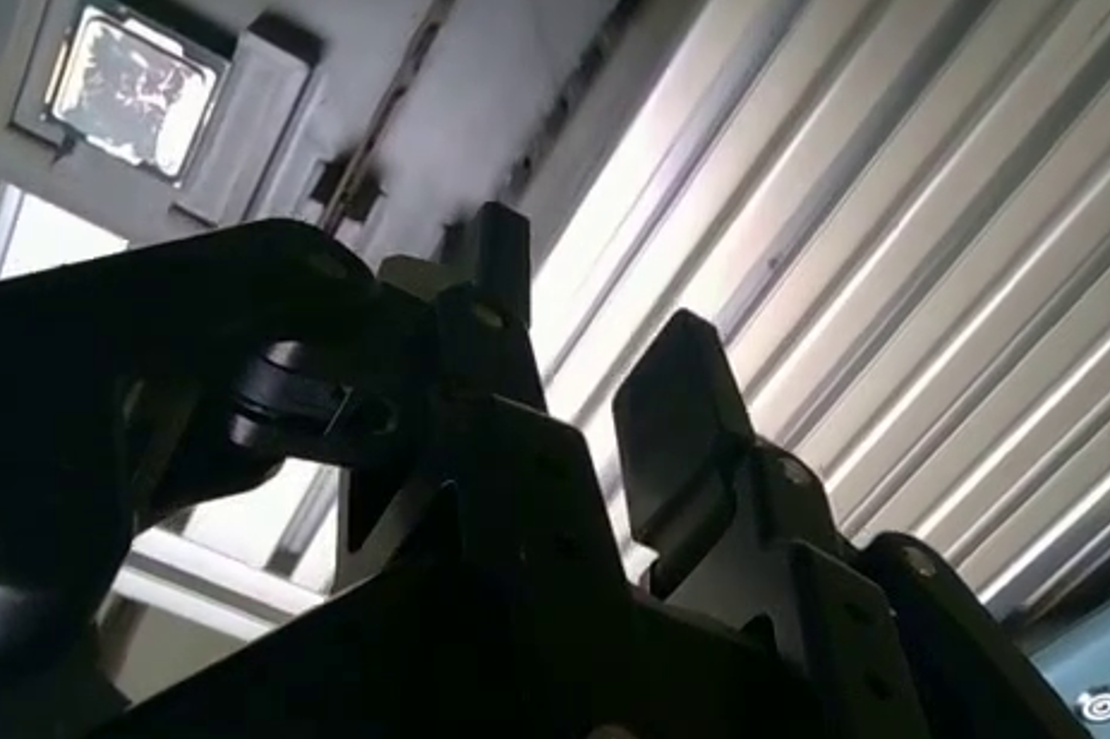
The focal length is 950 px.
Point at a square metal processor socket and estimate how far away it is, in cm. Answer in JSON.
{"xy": [135, 89], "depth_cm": 22.7}
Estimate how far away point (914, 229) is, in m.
0.263
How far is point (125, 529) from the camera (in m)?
0.069
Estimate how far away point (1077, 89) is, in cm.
24.4
